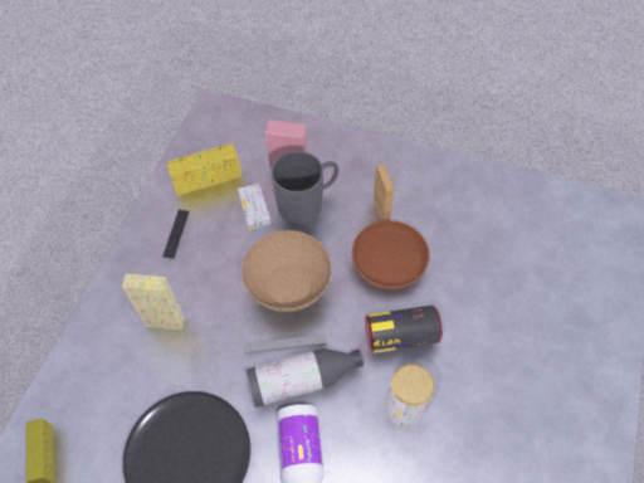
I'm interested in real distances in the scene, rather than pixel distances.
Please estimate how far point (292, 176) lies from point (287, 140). 0.072 m
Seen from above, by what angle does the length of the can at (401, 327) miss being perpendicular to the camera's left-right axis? 83°
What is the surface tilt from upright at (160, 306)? 0°
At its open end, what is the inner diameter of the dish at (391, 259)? 0.137 m
